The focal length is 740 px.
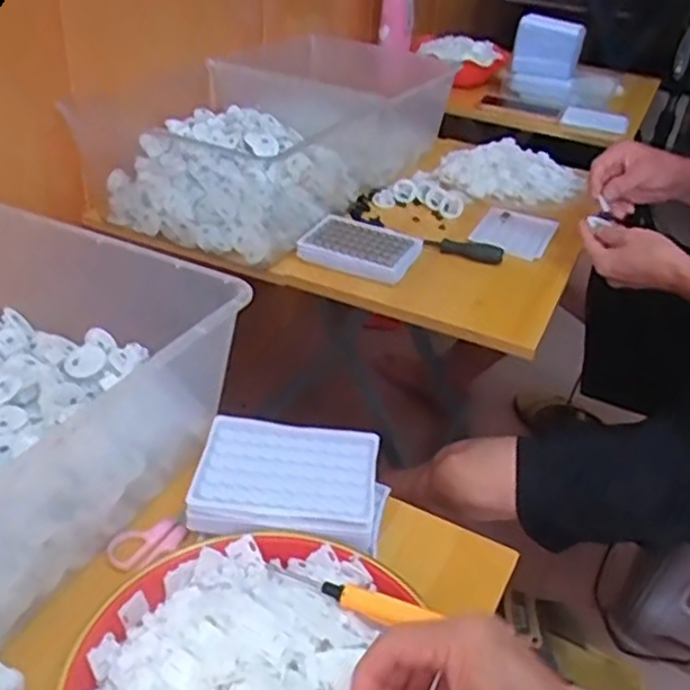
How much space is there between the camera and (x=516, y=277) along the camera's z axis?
88.5 cm

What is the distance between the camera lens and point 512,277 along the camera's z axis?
883 mm

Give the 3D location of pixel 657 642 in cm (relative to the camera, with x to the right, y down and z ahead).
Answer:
(44.8, 42.5, 103.8)

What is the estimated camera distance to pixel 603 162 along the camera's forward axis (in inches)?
35.57

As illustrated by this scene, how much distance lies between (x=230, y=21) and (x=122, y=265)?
0.703 metres

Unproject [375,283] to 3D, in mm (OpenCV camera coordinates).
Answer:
(34, -70, 833)

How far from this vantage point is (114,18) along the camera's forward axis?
42.49 inches

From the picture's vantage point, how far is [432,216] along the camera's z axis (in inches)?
39.50

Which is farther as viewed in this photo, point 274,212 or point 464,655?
point 274,212

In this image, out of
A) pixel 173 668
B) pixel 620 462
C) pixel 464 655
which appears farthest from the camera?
pixel 620 462

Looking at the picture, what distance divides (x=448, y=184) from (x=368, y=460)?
59.1 cm

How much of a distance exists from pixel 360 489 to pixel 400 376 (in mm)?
943

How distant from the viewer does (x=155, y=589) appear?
46.9cm

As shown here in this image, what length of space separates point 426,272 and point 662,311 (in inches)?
12.72

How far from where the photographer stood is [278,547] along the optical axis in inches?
19.64

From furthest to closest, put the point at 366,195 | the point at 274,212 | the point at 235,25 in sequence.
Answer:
the point at 235,25
the point at 366,195
the point at 274,212

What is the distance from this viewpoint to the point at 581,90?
139.3 cm

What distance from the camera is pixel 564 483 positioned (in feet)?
2.736

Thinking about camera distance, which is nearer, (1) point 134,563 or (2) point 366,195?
(1) point 134,563

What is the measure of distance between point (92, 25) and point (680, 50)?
111.2cm

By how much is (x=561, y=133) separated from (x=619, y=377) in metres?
0.489

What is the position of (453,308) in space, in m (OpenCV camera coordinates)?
(0.119, -0.039, 0.813)

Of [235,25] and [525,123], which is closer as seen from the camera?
[235,25]
